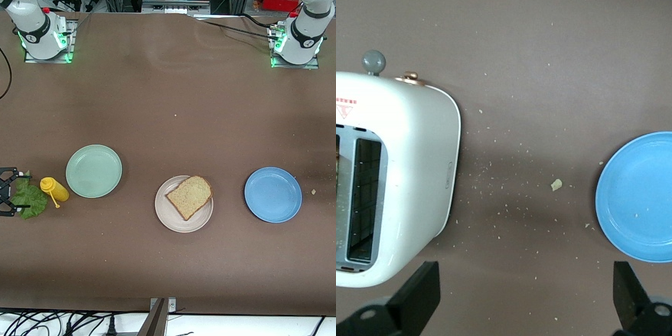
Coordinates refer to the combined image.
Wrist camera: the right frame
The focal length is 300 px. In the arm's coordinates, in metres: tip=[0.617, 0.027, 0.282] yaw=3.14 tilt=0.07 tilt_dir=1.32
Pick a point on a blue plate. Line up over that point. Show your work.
Blue plate: at (663, 196)
Going straight down, the gripper lands at: (542, 166)
Offset right in the picture ~ 0.183 m
Offset up in the picture ~ -0.049 m
Picture right, in the arm's axes = (cos(yaw), sin(yaw)) = (cos(3.14), sin(3.14)) = (-1.000, 0.002)
Picture up, in the arm's axes = (-sin(yaw), cos(yaw)) = (-0.002, -1.000)
Move = offset right * picture right + offset up * picture up = 0.183 * (-1.000, 0.002) + (-0.049) * (-0.002, -1.000) = (-0.183, 0.049) m
New position = tip + move = (0.617, 0.027) + (-0.183, 0.049) = (0.434, 0.076) m
Length of the move = sqrt((-0.183)**2 + 0.049**2) = 0.189 m
Already lined up (within 0.02 m)? 0.189 >= 0.02, so no
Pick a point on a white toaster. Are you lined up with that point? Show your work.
White toaster: at (406, 168)
Going straight down, the gripper lands at: (542, 166)
Offset right in the picture ~ -0.130 m
Offset up in the picture ~ 0.033 m
Picture right, in the arm's axes = (cos(yaw), sin(yaw)) = (cos(3.14), sin(3.14)) = (-1.000, 0.002)
Picture up, in the arm's axes = (-sin(yaw), cos(yaw)) = (-0.002, -1.000)
Move = offset right * picture right + offset up * picture up = -0.130 * (-1.000, 0.002) + 0.033 * (-0.002, -1.000) = (0.130, -0.033) m
New position = tip + move = (0.617, 0.027) + (0.130, -0.033) = (0.747, -0.006) m
Length of the move = sqrt(0.130**2 + (-0.033)**2) = 0.134 m
Lined up (within 0.02 m)? 0.134 >= 0.02, so no
